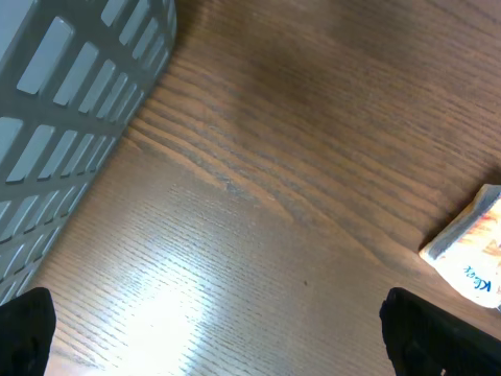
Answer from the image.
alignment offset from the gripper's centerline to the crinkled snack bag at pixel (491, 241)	Right by 19.0cm, down by 6.2cm.
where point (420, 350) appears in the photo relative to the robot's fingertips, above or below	Below.
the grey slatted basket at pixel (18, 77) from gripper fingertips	10.0cm.
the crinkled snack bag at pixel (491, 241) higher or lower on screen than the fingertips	Higher.
